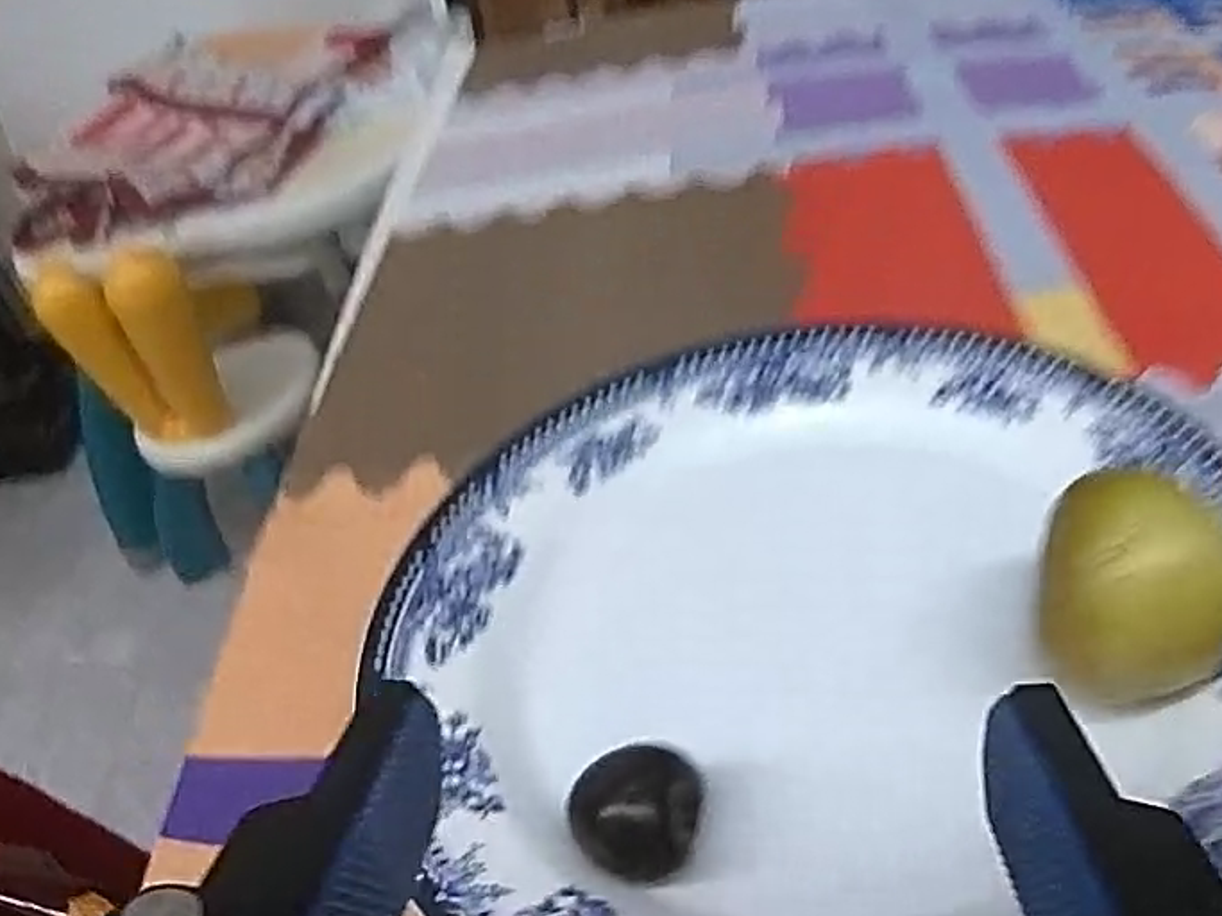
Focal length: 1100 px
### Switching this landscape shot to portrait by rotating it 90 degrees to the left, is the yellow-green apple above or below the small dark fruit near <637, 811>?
Above.

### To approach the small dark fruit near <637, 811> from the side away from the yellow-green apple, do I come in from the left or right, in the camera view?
Left.

